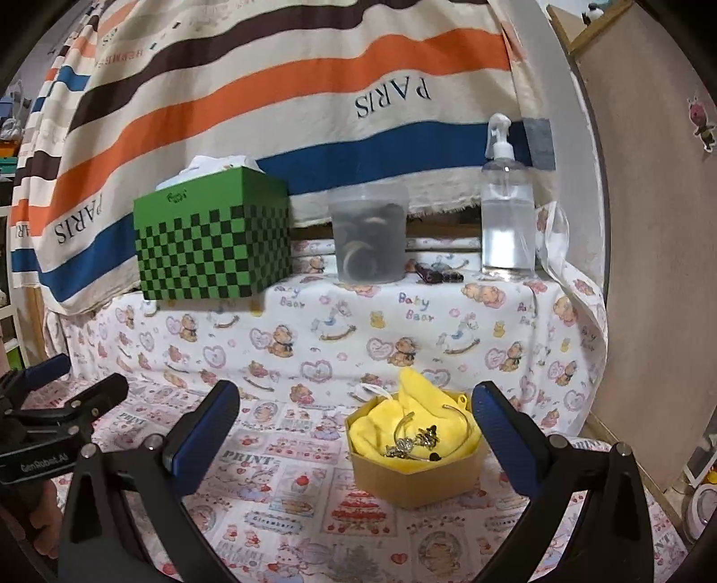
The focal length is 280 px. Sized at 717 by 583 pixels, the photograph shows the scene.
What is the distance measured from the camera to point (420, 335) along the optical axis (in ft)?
0.894

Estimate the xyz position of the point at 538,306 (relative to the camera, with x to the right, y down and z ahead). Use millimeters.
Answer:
(192, 4, 245)

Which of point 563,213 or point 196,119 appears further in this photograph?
point 196,119

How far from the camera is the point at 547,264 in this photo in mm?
263

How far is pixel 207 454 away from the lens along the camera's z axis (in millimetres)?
70

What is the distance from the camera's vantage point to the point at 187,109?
0.287m

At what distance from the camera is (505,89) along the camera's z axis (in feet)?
0.732

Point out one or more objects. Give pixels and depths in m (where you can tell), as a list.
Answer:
- green checkered tissue box [215,242]: 0.248 m
- tan hexagonal box [417,478]: 0.152 m
- cloudy plastic cup [370,236]: 0.278 m
- clear spray bottle [509,211]
- striped towel [269,90]: 0.286 m
- wall [650,269]

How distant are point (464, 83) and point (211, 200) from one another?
1.131 feet

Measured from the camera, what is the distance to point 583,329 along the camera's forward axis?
0.254 meters

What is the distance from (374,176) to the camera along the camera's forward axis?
339mm

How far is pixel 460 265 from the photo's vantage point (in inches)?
14.02

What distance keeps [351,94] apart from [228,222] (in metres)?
0.252

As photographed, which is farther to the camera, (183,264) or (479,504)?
(183,264)

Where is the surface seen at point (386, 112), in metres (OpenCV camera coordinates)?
(0.038, -0.241, 0.287)

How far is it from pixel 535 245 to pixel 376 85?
290 mm

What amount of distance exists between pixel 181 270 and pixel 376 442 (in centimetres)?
26.7
